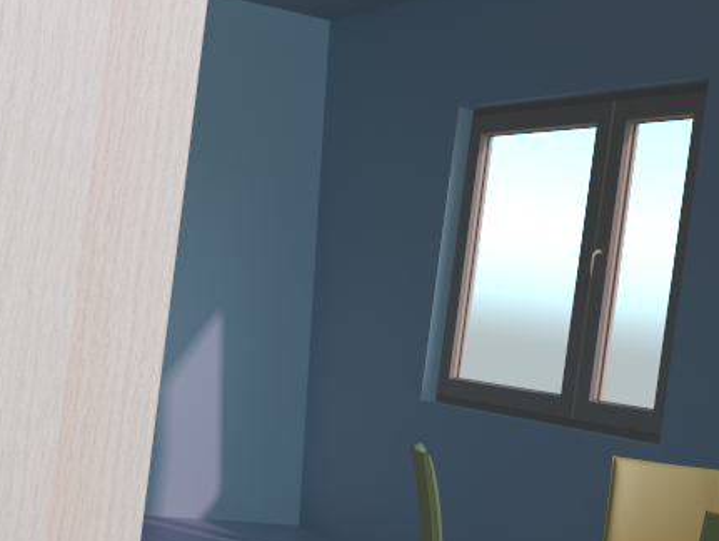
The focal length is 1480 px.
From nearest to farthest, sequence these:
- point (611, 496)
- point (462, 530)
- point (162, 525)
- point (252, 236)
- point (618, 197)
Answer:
1. point (611, 496)
2. point (618, 197)
3. point (462, 530)
4. point (162, 525)
5. point (252, 236)

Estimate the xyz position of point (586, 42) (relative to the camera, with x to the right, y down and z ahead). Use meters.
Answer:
(0.85, -0.86, 5.77)

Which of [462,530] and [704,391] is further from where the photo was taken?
[462,530]

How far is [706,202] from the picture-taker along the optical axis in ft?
16.7

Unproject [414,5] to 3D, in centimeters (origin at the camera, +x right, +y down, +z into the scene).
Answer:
(24, -120, 686)

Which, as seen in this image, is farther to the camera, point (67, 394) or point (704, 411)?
point (704, 411)

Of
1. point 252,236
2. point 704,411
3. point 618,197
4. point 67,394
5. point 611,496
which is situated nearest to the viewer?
point 67,394

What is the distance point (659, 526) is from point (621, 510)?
12 centimetres

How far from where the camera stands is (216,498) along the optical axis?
6935mm

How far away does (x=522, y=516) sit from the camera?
569cm

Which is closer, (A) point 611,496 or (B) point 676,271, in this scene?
(A) point 611,496

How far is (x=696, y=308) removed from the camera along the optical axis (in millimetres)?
5066

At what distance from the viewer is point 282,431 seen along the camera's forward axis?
23.4 ft

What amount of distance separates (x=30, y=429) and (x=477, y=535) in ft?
18.1

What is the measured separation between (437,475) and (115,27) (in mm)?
5736

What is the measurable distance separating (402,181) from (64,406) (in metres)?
6.21

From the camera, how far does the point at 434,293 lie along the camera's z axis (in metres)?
6.41

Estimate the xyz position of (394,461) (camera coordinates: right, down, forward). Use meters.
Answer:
(0.15, 0.84, 6.50)

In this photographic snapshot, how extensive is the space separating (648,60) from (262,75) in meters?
2.39

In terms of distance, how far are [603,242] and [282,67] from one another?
92.7 inches

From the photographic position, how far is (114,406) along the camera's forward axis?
57 cm

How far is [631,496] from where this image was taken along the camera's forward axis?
14.5ft

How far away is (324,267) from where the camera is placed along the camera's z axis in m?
7.25
